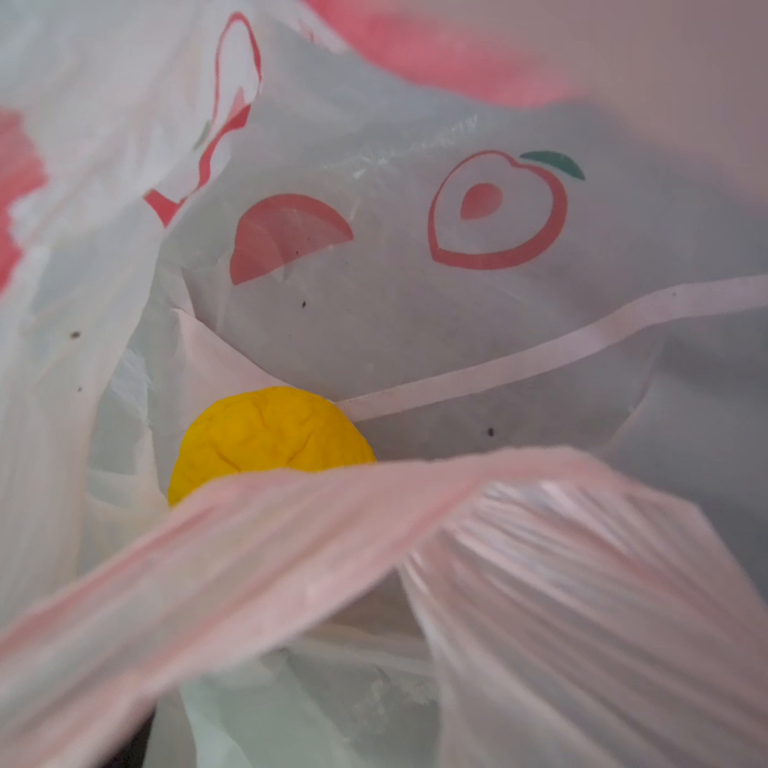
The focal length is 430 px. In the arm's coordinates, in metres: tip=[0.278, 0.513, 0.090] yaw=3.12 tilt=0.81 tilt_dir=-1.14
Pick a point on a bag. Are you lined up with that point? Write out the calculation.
Bag: at (415, 320)
Spot straight below the gripper: (412, 580)
Error right in the image ≈ 0.005 m
Error up in the image ≈ 0.092 m
Image right, in the arm's axes = (cos(yaw), sin(yaw)) = (cos(3.12), sin(3.12)) = (-1.000, 0.022)
Image up, in the arm's axes = (-sin(yaw), cos(yaw)) = (-0.022, -1.000)
Move = error right × image right + error up × image up = 0.005 × (-1.000, 0.022) + 0.092 × (-0.022, -1.000) = (-0.007, -0.092) m
Goal = tip + move = (0.278, 0.513) + (-0.007, -0.092) = (0.271, 0.421) m
Distance to move = √((-0.007)² + (-0.092)²) = 0.092 m
Lined up (within 0.02 m)? 0.092 ≥ 0.02, so no
